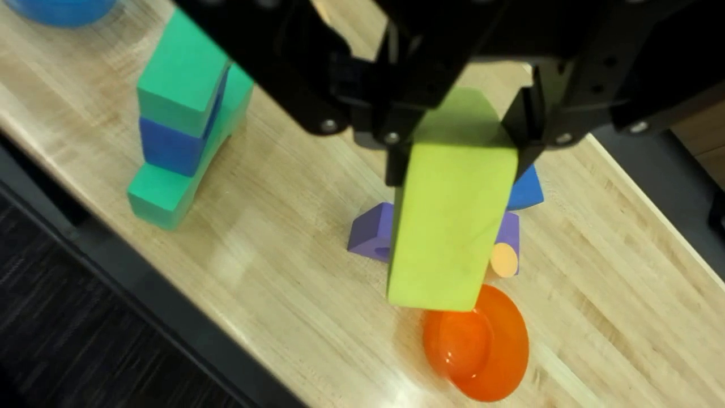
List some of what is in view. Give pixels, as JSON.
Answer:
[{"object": "yellow block", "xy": [448, 238]}]

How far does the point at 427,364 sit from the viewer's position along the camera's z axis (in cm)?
37.4
